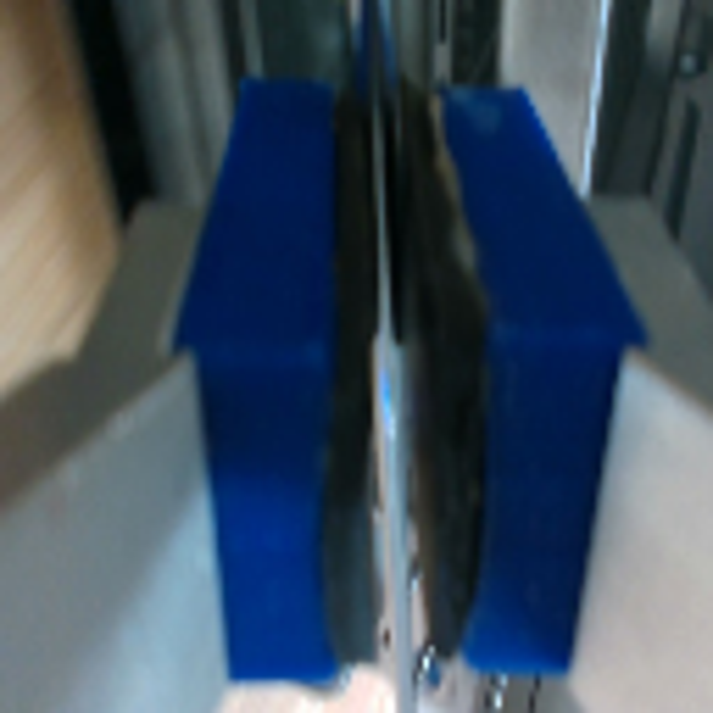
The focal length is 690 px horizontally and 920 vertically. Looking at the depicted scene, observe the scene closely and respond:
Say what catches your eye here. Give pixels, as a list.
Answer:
- thin metal bar (370, 69)

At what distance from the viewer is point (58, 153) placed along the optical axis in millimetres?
153

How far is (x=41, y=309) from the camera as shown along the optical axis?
157 millimetres

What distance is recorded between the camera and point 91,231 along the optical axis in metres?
0.166

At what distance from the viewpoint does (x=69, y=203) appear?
15.9 cm

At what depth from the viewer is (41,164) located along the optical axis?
0.492 ft
